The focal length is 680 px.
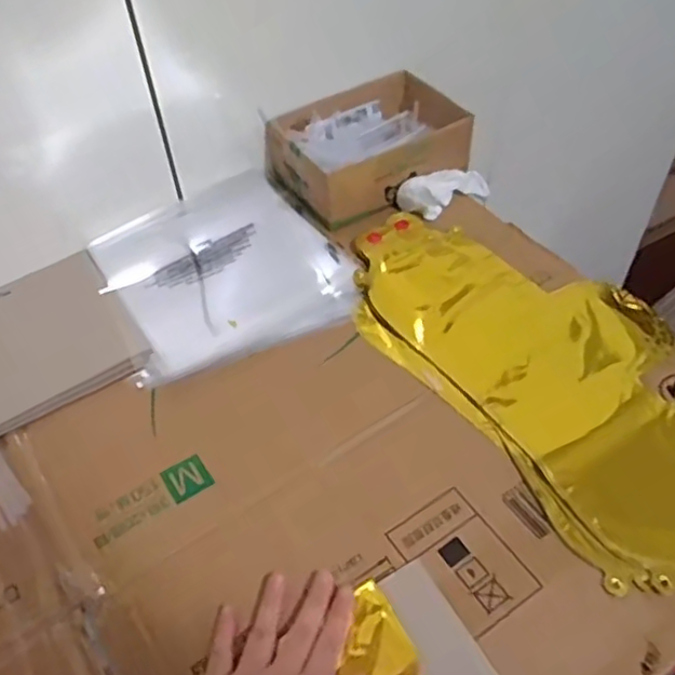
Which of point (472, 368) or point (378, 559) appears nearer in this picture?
point (378, 559)

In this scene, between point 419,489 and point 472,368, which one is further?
point 472,368

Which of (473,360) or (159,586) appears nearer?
(159,586)

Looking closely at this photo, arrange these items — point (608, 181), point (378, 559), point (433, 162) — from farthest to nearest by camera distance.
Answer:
point (608, 181) → point (433, 162) → point (378, 559)

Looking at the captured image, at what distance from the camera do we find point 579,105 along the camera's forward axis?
133.2 cm

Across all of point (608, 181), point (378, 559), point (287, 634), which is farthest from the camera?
point (608, 181)

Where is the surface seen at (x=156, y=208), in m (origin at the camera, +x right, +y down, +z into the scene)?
(-0.195, -0.138, 0.715)

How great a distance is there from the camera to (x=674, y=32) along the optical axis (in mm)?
1179

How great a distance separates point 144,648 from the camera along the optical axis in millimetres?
445

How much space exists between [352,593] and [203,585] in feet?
0.345

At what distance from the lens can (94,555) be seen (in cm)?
48.6

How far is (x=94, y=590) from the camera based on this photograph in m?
0.469

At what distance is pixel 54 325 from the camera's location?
62.9cm

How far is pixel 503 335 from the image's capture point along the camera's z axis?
1.986 ft

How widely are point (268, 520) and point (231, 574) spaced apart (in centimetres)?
4.8

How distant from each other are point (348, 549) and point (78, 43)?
51.9cm

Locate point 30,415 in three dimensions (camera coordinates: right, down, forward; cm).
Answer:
(-26.3, 6.7, 56.7)

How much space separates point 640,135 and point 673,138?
0.063 metres

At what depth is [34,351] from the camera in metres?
0.612

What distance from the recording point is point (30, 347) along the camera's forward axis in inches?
24.21

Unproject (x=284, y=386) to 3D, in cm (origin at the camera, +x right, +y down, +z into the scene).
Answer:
(-4.6, 4.2, 58.1)

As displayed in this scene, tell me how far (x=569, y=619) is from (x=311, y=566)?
17.5 centimetres

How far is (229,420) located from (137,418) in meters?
0.077
